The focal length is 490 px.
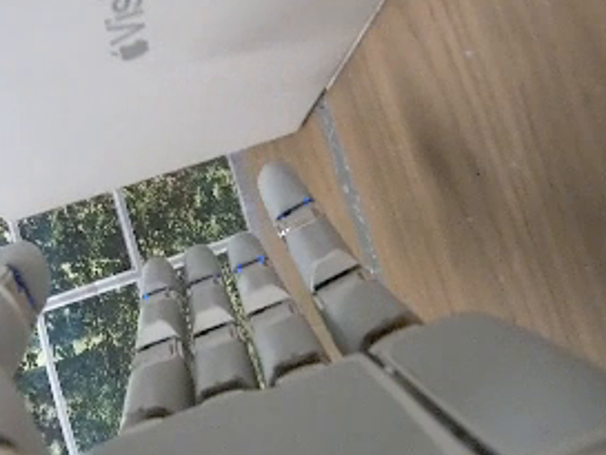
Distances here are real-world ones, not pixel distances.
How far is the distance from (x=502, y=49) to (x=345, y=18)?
0.067 meters

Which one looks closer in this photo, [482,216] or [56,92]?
[56,92]

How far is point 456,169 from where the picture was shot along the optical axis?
8.02 inches

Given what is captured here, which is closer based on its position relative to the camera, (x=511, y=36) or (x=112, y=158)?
(x=511, y=36)

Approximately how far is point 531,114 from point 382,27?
0.081 metres

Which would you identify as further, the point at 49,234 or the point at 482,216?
the point at 49,234

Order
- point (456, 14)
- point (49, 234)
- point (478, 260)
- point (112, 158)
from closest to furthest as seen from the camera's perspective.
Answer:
point (456, 14) → point (478, 260) → point (112, 158) → point (49, 234)

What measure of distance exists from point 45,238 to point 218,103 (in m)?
0.376

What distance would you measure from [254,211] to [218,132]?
27.6 cm

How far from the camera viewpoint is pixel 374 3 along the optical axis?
8.40 inches

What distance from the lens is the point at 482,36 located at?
0.570 feet

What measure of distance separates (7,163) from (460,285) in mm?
197

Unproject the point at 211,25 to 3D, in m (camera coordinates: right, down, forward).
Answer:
(-0.032, -0.062, 0.171)

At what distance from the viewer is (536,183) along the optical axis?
0.170 metres

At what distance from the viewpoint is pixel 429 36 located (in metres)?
0.197

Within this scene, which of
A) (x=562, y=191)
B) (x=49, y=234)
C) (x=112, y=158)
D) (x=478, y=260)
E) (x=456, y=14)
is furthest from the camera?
(x=49, y=234)

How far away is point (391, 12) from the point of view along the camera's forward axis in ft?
0.701

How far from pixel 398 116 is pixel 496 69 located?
0.197ft

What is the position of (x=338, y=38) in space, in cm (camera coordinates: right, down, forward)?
(1.1, -7.3, 23.1)

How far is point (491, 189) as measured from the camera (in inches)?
7.42

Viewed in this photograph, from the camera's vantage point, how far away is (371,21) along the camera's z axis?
22.8 centimetres

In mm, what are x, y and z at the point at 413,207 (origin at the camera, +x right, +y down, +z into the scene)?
(44, -7, 239)

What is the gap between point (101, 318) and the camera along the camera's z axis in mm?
513
